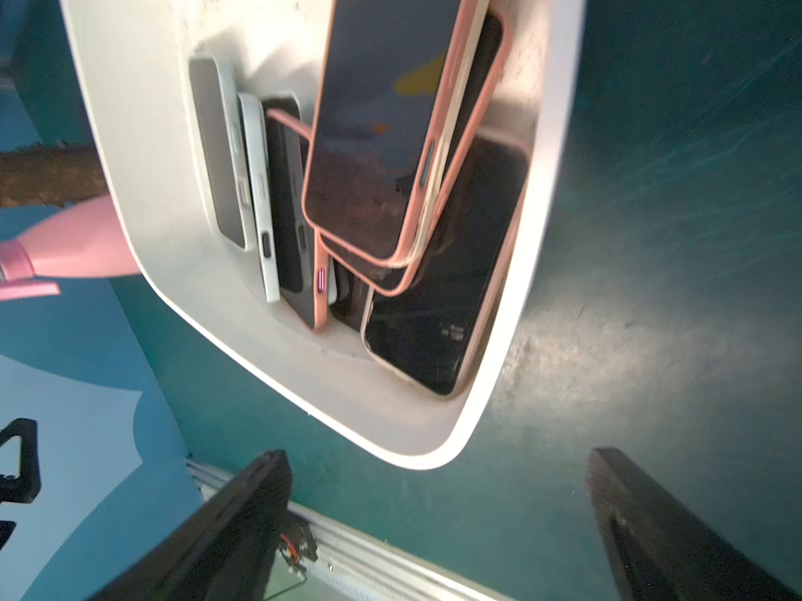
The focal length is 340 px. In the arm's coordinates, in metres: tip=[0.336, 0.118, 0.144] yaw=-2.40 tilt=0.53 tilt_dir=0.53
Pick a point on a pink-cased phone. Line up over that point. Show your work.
Pink-cased phone: at (382, 131)
Spot straight below the gripper: (551, 308)
Gap right in the picture ~ -0.076 m
Gap up in the picture ~ 0.089 m
Picture right, in the arm's axes = (cos(yaw), sin(yaw)) = (cos(-2.40), sin(-2.40)) = (-0.737, -0.675)
Picture up, in the arm's axes = (-sin(yaw), cos(yaw)) = (0.675, -0.737)
Move = gap right * picture right + gap up * picture up = -0.076 * (-0.737, -0.675) + 0.089 * (0.675, -0.737) = (0.116, -0.014) m
Goal = tip + move = (0.336, 0.118) + (0.116, -0.014) = (0.452, 0.104) m
Distance to move = sqrt(0.116**2 + (-0.014)**2) = 0.117 m
Already lined up (within 0.02 m)? 0.117 >= 0.02, so no
